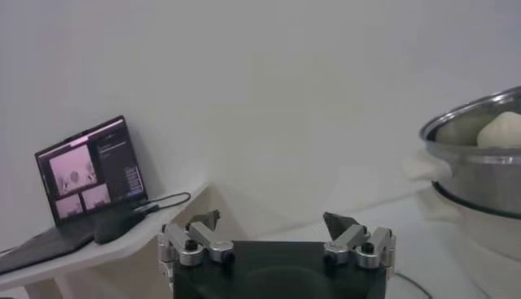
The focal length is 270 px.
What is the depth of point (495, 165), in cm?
25.9
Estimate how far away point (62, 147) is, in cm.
85.3
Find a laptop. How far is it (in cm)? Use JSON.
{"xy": [87, 165], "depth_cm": 82.9}
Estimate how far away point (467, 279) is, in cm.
38.4
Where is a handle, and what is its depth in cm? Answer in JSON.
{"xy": [424, 167], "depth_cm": 33.1}
